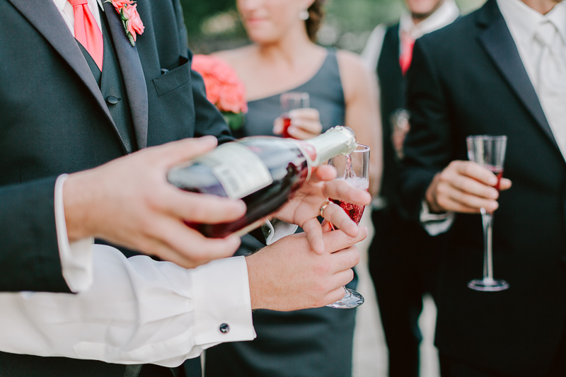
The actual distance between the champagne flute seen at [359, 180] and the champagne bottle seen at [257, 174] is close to 30.6 centimetres.
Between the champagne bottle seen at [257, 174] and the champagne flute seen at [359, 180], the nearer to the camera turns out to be the champagne bottle.
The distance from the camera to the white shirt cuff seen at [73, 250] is 64.8 centimetres.
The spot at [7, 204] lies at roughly 63.0 centimetres from the camera.
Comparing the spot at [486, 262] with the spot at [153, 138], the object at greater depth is the spot at [486, 262].
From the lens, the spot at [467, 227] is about 135.3 centimetres away.
